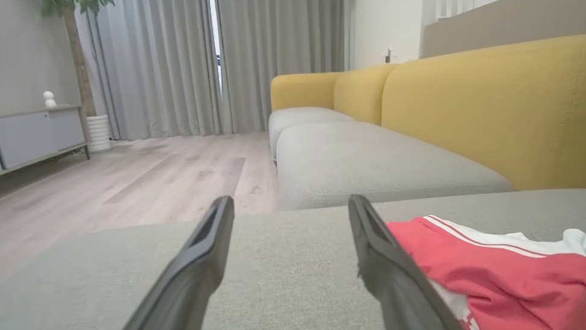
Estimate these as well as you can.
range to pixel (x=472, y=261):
0.8 ft.
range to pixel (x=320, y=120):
6.0 ft.
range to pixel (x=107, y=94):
11.8 ft.
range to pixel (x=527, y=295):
0.6 ft.
